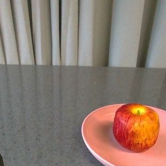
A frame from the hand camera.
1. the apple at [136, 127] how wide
about 6.7 cm
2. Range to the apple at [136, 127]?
about 29.7 cm
